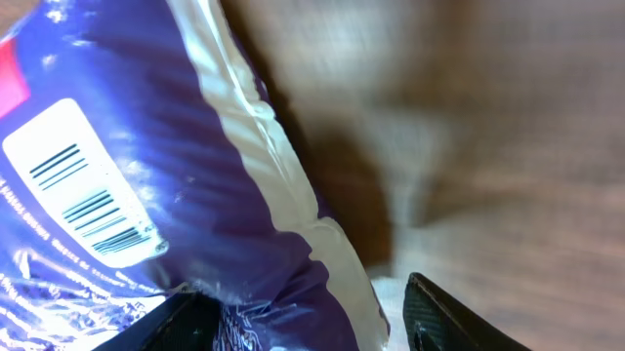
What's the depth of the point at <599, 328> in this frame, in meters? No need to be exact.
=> 0.11
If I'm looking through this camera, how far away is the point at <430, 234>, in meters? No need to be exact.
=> 0.11
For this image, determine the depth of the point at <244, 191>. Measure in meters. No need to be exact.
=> 0.08
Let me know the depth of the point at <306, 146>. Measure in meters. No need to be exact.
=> 0.10
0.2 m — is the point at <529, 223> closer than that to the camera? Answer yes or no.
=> yes
